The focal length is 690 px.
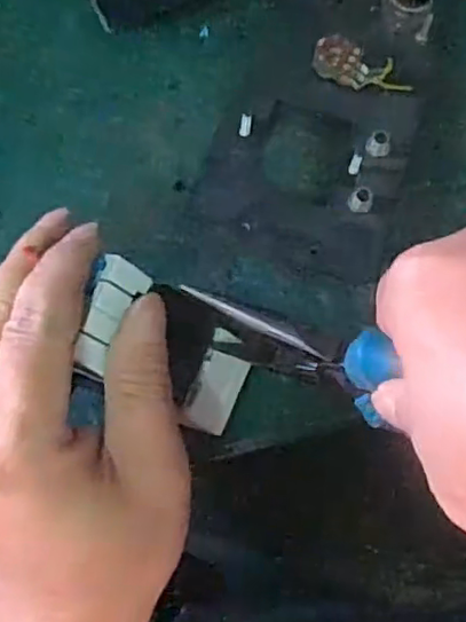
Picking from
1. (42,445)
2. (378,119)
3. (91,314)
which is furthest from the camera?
(378,119)

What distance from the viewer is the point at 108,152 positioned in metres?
0.329

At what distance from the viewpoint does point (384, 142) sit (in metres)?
0.297

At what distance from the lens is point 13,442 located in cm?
19.2

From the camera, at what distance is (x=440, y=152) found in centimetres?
30.5

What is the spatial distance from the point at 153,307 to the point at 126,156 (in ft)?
0.431

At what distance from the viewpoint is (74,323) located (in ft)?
0.688

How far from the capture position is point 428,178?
0.299 m

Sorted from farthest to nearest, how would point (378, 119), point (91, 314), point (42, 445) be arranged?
point (378, 119)
point (91, 314)
point (42, 445)

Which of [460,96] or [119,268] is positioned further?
[460,96]

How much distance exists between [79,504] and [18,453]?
0.022 meters

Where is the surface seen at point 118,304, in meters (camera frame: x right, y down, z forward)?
(-0.035, -0.002, 0.221)

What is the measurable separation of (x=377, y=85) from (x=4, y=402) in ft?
0.689

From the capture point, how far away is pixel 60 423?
20.0 cm

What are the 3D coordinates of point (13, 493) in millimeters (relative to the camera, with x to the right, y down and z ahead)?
(-59, 49, 191)

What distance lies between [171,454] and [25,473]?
4.4 cm

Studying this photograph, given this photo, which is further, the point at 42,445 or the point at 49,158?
the point at 49,158

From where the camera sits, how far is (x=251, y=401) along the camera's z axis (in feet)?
0.933

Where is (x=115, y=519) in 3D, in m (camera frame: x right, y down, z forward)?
(-0.033, 0.060, 0.200)

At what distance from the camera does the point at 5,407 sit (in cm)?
19.6

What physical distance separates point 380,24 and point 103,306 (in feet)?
0.664

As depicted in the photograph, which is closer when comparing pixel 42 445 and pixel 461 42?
pixel 42 445

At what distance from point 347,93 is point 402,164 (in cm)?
4.2
